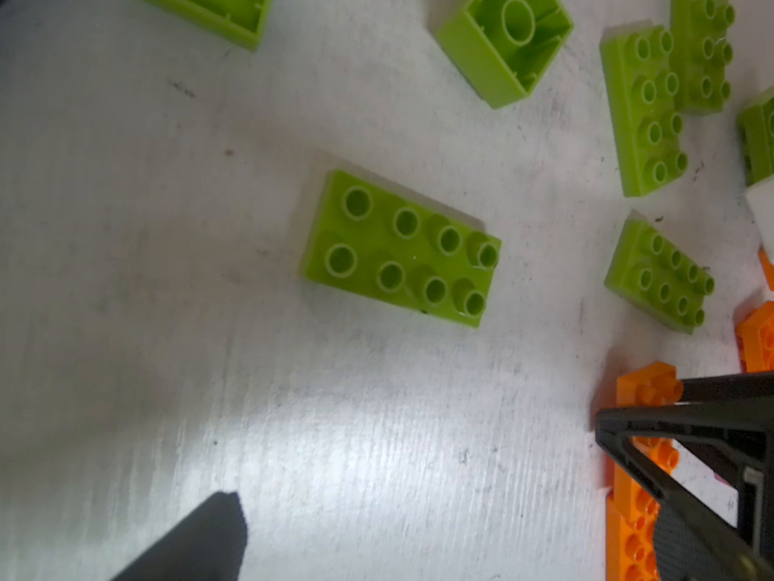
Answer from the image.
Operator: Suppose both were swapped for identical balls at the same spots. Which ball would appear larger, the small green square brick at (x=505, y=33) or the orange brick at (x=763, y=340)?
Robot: the small green square brick
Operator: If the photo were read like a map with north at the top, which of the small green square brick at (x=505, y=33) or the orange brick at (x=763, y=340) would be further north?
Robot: the small green square brick
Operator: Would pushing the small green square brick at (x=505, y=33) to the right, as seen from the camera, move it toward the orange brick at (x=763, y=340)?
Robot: yes
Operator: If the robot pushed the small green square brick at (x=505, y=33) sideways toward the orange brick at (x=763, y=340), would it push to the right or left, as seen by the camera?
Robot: right
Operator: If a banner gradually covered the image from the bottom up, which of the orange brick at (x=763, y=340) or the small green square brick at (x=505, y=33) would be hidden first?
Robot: the orange brick
